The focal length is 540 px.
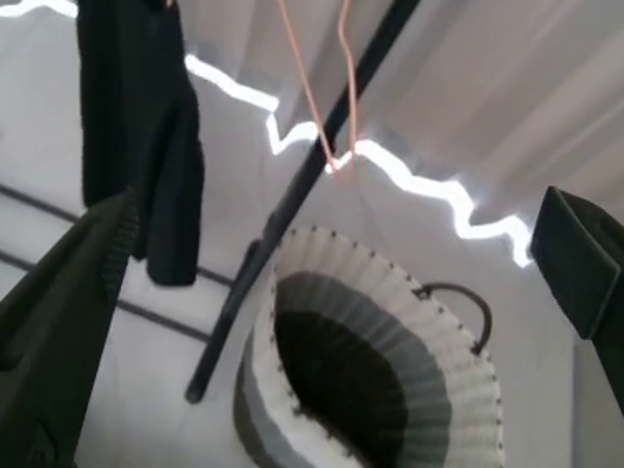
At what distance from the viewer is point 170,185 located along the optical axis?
45.6cm

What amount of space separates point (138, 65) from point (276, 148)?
1.009 metres

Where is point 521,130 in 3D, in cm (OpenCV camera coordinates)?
(47.6, -23.5, 121.6)

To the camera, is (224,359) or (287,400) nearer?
(287,400)

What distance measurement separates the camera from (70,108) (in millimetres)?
1318

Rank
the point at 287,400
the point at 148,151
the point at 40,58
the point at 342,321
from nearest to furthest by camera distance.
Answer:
the point at 148,151 → the point at 287,400 → the point at 342,321 → the point at 40,58

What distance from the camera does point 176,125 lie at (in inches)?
16.22

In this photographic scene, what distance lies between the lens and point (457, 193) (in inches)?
58.60

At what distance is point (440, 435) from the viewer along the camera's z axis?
99.6 cm

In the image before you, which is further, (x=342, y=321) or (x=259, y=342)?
(x=342, y=321)

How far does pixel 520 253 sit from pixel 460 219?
0.203 m

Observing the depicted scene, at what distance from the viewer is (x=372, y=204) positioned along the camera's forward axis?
1.468m

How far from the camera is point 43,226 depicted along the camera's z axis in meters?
1.192

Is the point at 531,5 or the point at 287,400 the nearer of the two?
the point at 287,400

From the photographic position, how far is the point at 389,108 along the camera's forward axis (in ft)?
4.310

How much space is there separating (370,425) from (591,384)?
0.668 m

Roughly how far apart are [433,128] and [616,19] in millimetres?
470

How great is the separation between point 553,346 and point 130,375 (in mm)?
1106

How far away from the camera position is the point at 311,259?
3.216 feet

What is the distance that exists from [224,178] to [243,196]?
0.067m

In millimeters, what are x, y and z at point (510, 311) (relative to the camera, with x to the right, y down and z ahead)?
(543, 211, 1480)

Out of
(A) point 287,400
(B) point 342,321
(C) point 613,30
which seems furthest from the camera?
(B) point 342,321

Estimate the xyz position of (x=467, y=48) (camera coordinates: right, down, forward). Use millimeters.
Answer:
(314, -374, 1077)
